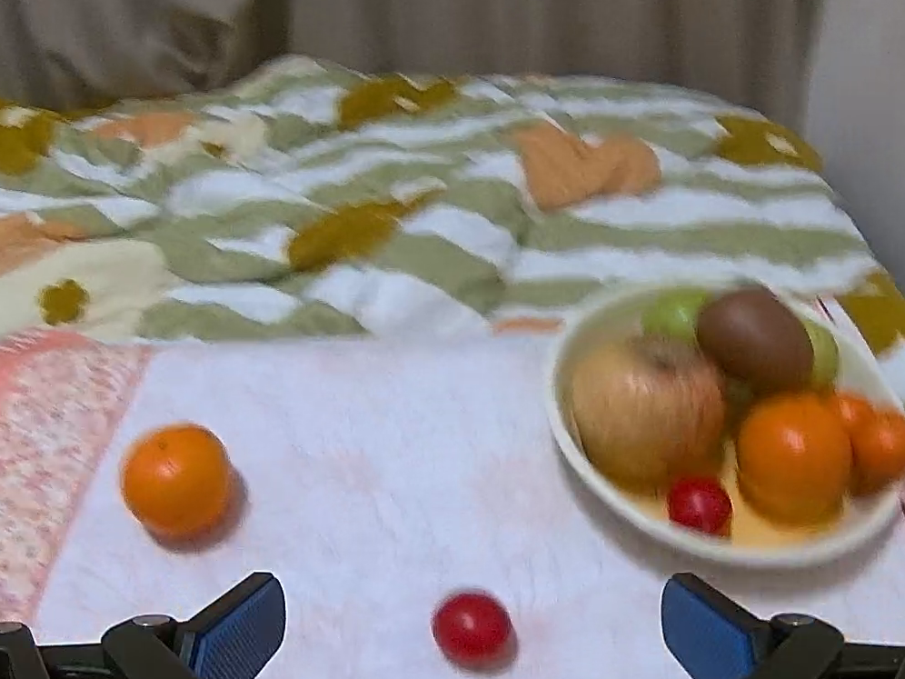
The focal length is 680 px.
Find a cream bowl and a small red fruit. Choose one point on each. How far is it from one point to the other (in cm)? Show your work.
Cream bowl: pixel (641, 513), depth ≈ 27.7 cm
Small red fruit: pixel (472, 628), depth ≈ 25.7 cm
Gap across the image ≈ 8.3 cm
Depth gap = 27.7 − 25.7 = 2.0 cm
Total distance = √(gap across the image² + depth gap²) = √(8.3² + 2.0²) = 8.5 cm
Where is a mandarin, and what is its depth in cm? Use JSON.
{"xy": [176, 480], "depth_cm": 29.3}
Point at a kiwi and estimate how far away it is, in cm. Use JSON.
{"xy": [754, 341], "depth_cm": 29.2}
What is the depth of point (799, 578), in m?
0.287
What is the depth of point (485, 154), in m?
0.877
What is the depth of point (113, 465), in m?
0.348
